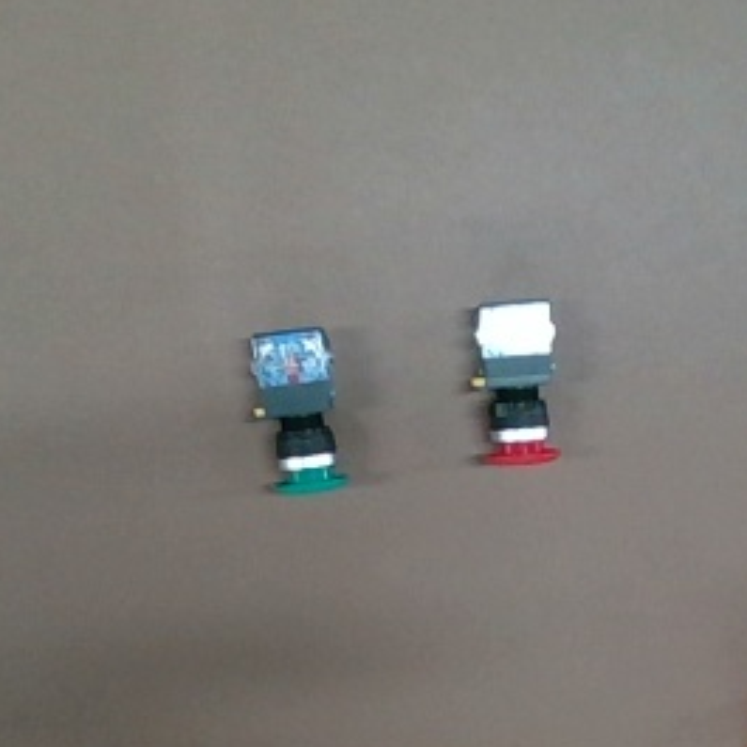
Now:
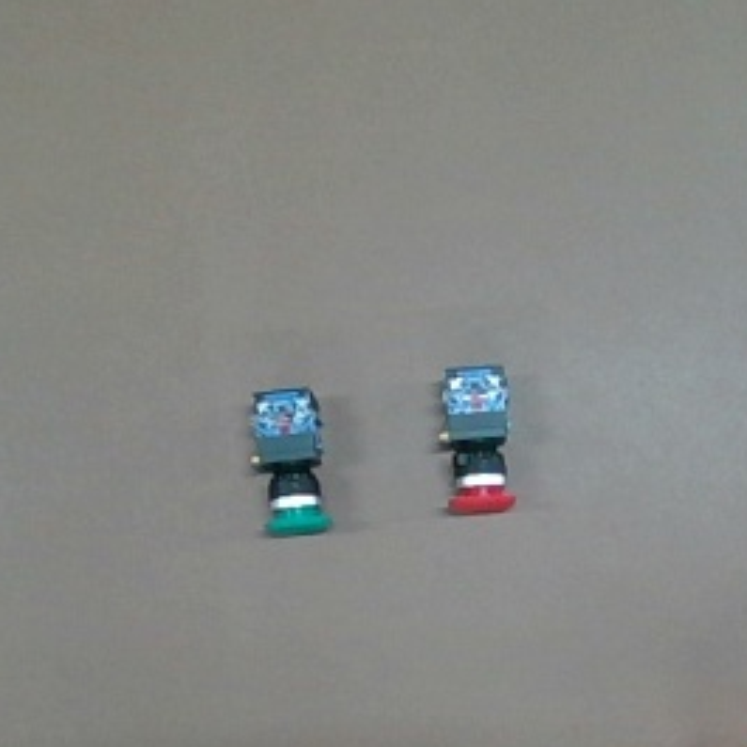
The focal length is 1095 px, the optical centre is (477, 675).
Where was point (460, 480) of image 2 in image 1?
[497, 433]
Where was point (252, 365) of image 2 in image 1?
[252, 300]
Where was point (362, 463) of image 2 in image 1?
[381, 406]
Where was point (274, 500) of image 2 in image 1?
[284, 458]
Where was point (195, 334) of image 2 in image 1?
[177, 252]
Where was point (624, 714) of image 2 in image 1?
[668, 675]
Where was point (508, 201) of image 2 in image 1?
[552, 86]
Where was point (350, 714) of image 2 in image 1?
[374, 682]
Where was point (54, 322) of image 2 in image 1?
[3, 238]
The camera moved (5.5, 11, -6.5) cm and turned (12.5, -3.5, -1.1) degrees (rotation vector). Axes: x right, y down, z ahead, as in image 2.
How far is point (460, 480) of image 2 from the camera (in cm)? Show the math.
In image 1: (497, 433)
Lens distortion: small
Corrected for the turn = (497, 433) rotated by (-12.5, 3.5, 1.1) degrees = (565, 676)
Disparity in y = 676 - 480 = 196 px
Pixels from centre = 676 - 675 = 1 px
Depth = (focal length · move down - pixels from centre · move ahead) / disparity = (1095 · 11 - 1 · (-6.5)) / 196 = (12045 - (-6.5)) / 196 = 12051.5 / 196 = 61.5 cm
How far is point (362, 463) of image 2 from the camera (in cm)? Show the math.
In image 1: (381, 406)
Lens distortion: small
Corrected for the turn = (381, 406) rotated by (-12.5, 3.5, 1.1) degrees = (453, 650)
Disparity in y = 650 - 463 = 187 px
Pixels from centre = 650 - 675 = -25 px
Depth = (focal length · move down - pixels from centre · move ahead) / disparity = (1095 · 11 - (-25) · (-6.5)) / 187 = (12045 - 162.5) / 187 = 11882.5 / 187 = 63.5 cm
